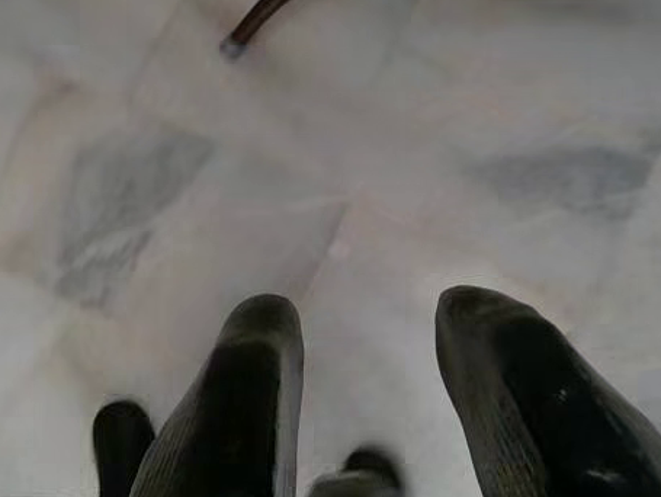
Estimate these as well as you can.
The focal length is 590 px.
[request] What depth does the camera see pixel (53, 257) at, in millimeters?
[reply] 701 millimeters.
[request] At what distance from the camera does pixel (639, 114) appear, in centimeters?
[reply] 66.3 centimeters.
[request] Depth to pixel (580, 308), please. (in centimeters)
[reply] 62.7 centimeters.
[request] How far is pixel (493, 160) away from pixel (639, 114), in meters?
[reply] 0.170 meters.
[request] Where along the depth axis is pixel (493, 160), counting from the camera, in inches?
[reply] 26.3 inches.
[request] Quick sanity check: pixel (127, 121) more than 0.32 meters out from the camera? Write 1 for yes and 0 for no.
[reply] 1
